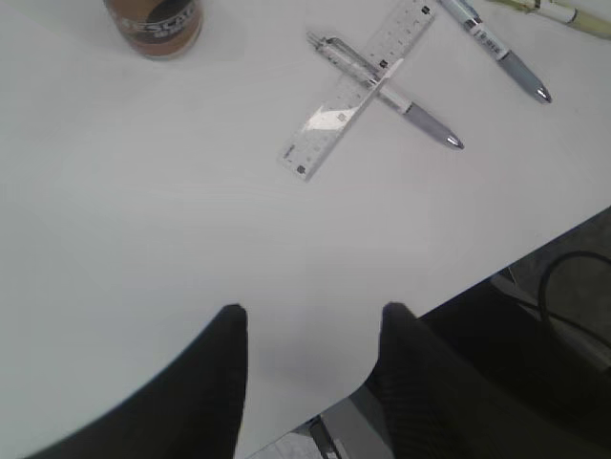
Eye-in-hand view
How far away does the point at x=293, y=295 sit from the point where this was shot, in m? 0.353
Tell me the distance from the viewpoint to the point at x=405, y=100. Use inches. 14.1
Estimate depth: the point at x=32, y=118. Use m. 0.321
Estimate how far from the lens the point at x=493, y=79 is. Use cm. 38.0
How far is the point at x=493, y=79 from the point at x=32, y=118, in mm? 343
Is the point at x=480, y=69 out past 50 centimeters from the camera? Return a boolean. False
